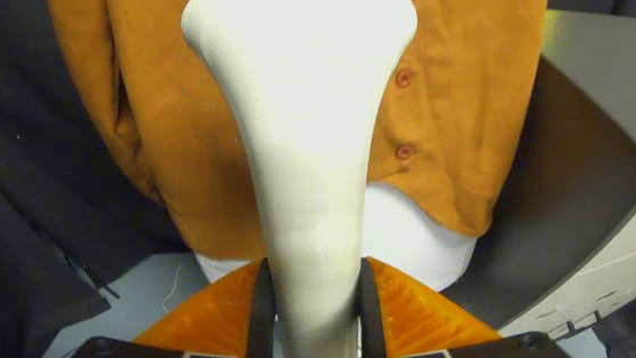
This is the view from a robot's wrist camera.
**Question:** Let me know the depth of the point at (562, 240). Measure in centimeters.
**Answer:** 28.5 cm

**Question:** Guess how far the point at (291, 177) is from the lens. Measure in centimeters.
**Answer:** 13.1 cm

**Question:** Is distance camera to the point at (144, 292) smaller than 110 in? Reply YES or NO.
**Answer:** YES

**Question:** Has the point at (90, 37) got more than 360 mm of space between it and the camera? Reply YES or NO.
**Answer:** NO

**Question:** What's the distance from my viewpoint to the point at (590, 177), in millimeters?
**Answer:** 235 mm

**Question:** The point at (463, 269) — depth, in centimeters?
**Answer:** 47.6 cm

